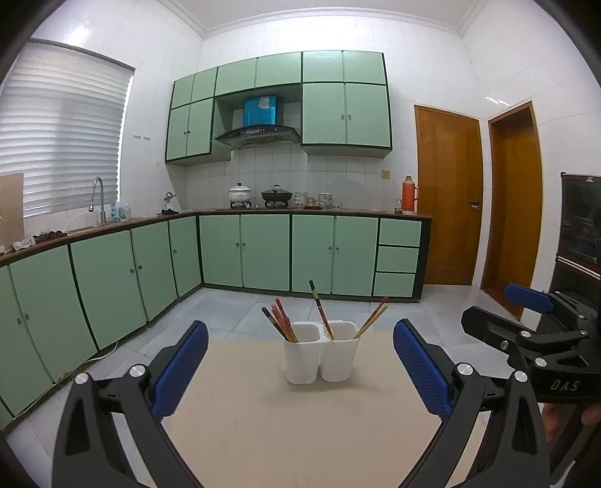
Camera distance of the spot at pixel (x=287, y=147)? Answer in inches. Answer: approximately 89.9 in
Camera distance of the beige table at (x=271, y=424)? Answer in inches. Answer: approximately 13.0 in
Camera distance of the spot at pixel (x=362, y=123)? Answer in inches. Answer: approximately 66.9 in
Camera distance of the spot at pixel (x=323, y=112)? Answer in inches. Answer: approximately 68.1 in
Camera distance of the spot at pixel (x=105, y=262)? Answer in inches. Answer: approximately 40.7 in
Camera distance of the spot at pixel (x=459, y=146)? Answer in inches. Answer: approximately 75.1 in
